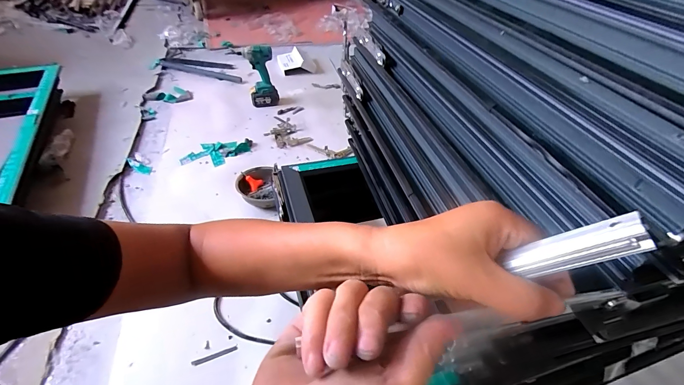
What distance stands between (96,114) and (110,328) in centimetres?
104.0

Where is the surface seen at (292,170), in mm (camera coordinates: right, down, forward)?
(-112, -50, 753)

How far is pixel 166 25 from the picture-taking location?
2.15 metres

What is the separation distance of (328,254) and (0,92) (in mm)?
1851

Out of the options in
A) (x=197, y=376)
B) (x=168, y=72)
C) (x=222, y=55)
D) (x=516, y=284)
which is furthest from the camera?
(x=222, y=55)

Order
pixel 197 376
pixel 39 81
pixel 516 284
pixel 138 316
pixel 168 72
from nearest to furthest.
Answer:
pixel 516 284, pixel 197 376, pixel 138 316, pixel 39 81, pixel 168 72

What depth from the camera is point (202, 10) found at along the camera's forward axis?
2447 mm

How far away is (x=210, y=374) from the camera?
70.9cm

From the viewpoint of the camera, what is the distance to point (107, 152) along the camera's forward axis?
1196 millimetres

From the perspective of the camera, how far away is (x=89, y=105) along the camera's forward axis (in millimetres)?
1455

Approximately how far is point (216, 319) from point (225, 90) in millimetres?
1229

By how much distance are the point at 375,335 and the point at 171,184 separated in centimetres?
117.3

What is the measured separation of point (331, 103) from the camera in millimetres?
1581

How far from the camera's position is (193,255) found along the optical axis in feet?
1.11

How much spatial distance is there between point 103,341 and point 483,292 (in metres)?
0.88

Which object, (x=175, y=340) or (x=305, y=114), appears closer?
(x=175, y=340)

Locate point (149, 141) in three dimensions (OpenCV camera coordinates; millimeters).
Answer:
(-759, -203, 1298)

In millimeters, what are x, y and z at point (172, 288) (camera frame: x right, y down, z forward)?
(-170, 95, 329)

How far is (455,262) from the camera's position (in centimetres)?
20.2

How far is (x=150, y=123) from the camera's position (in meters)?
1.42

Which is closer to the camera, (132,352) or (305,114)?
(132,352)

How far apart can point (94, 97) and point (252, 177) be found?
3.290ft

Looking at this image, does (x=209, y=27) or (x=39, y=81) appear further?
(x=209, y=27)
